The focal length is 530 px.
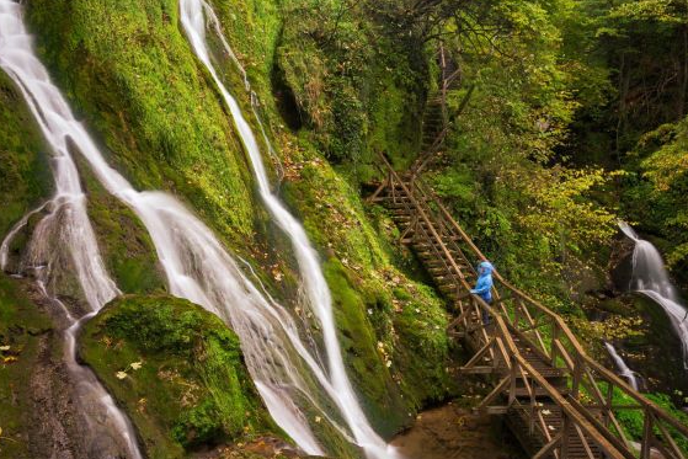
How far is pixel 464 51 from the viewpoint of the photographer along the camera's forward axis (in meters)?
17.8

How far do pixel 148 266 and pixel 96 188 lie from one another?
141 centimetres

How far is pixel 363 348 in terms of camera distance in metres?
9.20

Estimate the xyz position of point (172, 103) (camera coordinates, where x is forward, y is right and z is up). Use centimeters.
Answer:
(898, -283, 208)

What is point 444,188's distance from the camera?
1600cm

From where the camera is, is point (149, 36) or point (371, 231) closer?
point (149, 36)

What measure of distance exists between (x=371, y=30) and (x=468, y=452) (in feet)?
40.2

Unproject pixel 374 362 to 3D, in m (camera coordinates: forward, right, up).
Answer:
(9.17, 0.54, -2.31)

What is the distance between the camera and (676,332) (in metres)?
15.0

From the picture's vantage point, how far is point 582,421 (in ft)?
21.8

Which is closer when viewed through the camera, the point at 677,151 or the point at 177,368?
the point at 177,368

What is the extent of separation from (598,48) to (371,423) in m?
19.1

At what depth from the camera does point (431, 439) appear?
344 inches

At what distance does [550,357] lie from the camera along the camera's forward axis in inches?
399

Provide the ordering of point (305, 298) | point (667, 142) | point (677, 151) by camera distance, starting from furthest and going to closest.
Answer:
point (667, 142) → point (677, 151) → point (305, 298)

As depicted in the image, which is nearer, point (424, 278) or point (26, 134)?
point (26, 134)

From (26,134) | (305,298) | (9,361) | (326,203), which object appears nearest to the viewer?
(9,361)

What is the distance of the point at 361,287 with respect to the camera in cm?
1010

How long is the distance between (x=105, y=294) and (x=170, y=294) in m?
0.71

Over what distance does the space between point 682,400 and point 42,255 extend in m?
15.1

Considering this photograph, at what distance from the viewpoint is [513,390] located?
28.3 feet

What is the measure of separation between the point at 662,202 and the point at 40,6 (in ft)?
60.0

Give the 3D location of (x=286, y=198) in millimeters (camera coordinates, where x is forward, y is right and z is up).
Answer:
(10610, -1141, 605)
